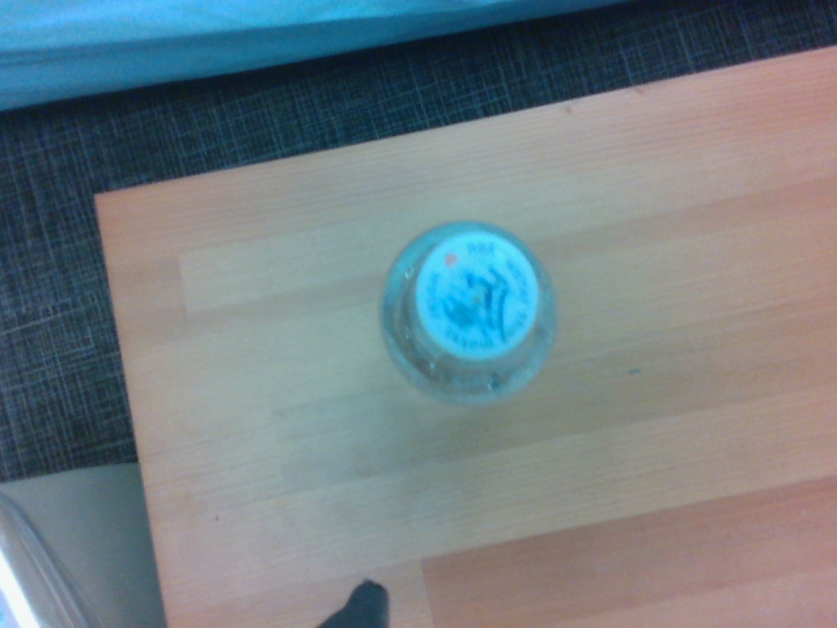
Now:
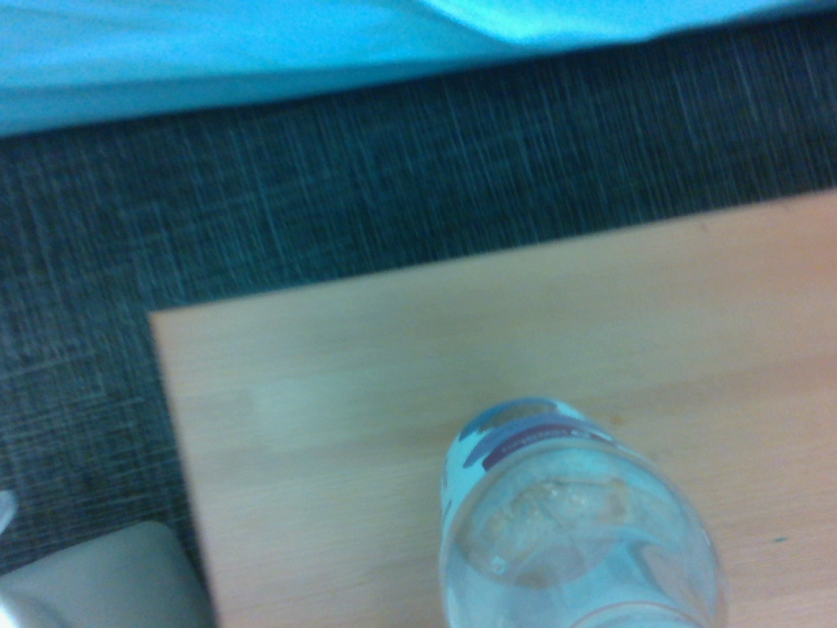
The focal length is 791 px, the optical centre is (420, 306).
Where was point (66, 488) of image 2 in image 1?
[58, 437]
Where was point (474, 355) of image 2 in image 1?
[368, 223]
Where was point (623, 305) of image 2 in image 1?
[496, 179]
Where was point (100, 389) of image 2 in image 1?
[89, 342]
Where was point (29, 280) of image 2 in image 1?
[28, 245]
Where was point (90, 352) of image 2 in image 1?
[81, 309]
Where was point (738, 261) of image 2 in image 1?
[594, 140]
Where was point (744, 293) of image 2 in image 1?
[600, 168]
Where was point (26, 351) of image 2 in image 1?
[23, 309]
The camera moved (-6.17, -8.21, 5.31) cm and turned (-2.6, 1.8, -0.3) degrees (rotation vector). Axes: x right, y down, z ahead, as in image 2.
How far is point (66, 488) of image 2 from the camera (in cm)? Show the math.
Match in image 1: (58, 437)
Lens distortion: small
Corrected for the turn = (58, 437) rotated by (2.6, -1.8, 0.3) degrees = (29, 400)
Parallax in y = 400 - 488 = -88 px
Pixels from centre = 400 - 306 = 94 px
Depth = (focal length * move down - pixels from centre * move ahead) / parallax = (791 * (-8.21) - 94 * 5.31) / (-88) = (-6494.11 - 499.14) / (-88) = -6993.25 / (-88) = 79.5 cm
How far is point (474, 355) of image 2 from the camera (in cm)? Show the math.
Match in image 1: (368, 223)
Lens distortion: small
Corrected for the turn = (368, 223) rotated by (2.6, -1.8, 0.3) degrees = (343, 186)
Parallax in y = 186 - 355 = -169 px
Pixels from centre = 186 - 306 = -120 px
Depth = (focal length * move down - pixels from centre * move ahead) / parallax = (791 * (-8.21) - (-120) * 5.31) / (-169) = (-6494.11 - (-637.2)) / (-169) = -5856.91 / (-169) = 34.7 cm
